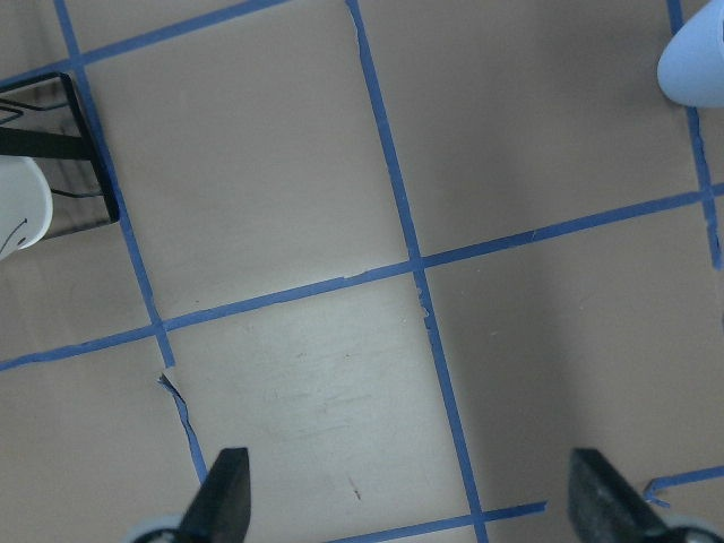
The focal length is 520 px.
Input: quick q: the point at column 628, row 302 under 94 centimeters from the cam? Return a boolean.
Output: true
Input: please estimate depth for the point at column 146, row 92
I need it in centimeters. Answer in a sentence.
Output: I'd estimate 44.9 centimeters.
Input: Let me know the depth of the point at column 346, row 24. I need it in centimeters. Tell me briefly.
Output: 42.9 centimeters.
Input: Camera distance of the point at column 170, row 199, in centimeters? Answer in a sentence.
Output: The camera is 46.1 centimeters from the point at column 170, row 199.
